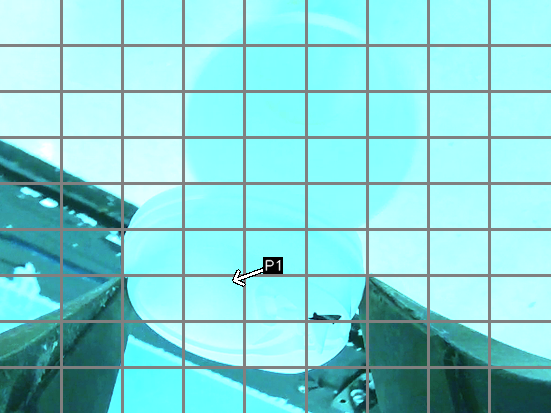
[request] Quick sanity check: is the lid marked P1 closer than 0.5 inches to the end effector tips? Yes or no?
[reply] No
